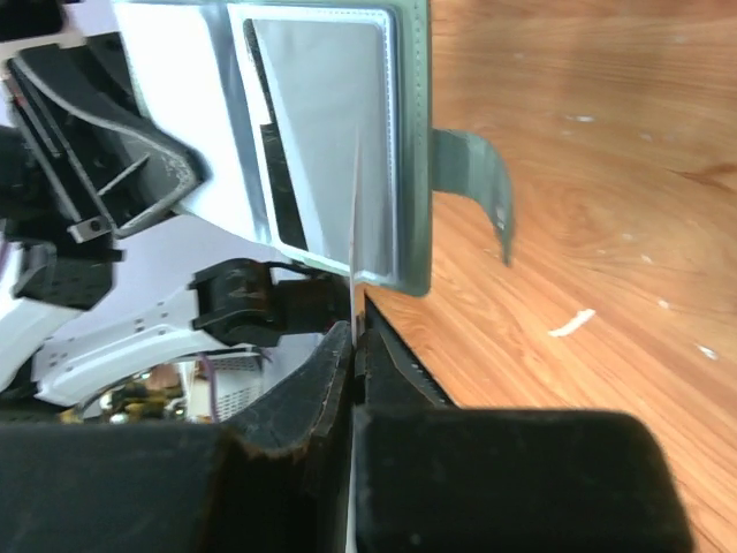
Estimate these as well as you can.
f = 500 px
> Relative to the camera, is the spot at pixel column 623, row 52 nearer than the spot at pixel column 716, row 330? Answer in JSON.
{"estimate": false}
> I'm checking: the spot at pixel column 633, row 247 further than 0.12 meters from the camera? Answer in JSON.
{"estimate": true}
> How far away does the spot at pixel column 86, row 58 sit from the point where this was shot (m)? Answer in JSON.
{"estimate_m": 0.262}
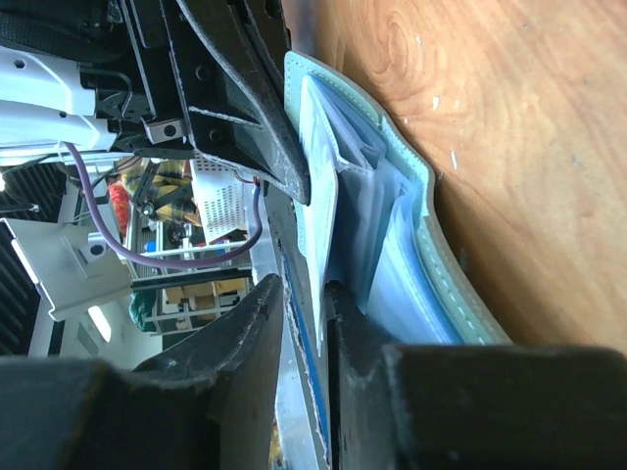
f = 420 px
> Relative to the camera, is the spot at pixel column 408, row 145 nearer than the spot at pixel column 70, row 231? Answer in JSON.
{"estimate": true}
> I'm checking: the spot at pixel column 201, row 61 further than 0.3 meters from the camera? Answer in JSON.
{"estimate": false}
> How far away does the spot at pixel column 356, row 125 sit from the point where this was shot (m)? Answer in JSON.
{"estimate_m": 0.122}
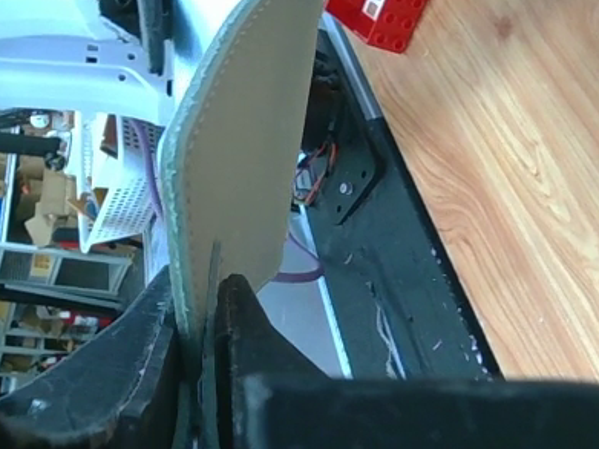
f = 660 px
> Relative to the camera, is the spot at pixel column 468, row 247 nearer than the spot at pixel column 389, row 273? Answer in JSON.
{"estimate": true}
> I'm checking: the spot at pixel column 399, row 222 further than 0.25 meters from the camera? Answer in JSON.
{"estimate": true}
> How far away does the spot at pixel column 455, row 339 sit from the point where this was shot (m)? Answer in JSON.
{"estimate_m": 0.412}
